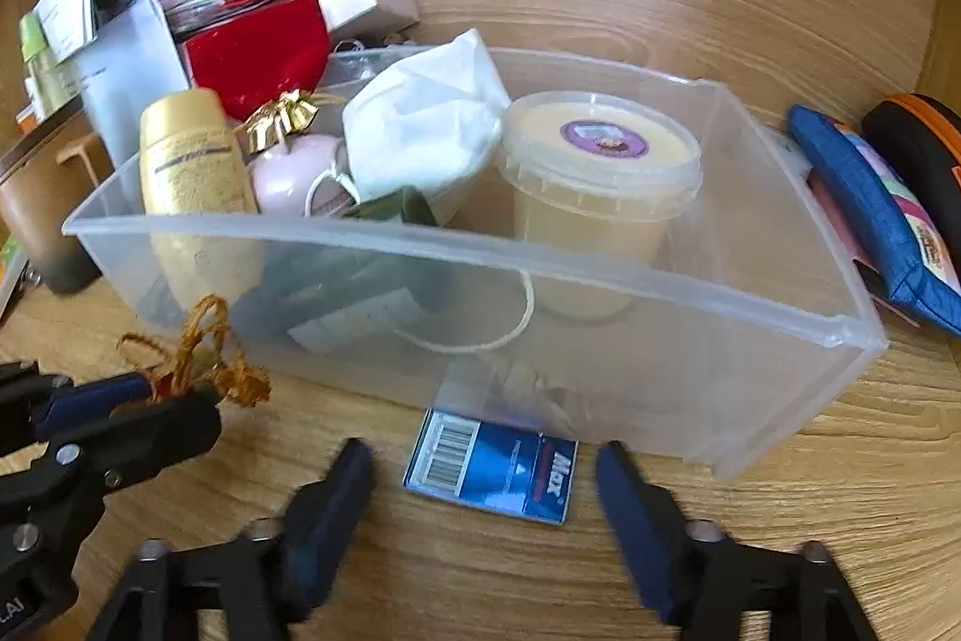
Q: length the small flat blue staple box please
(Unit: cm)
A: 4.7
Q: Depth of the small flat blue staple box from the viewer, in cm?
A: 11.5
Q: What distance separates the wooden table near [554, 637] from the camera, in cm?
A: 9.1
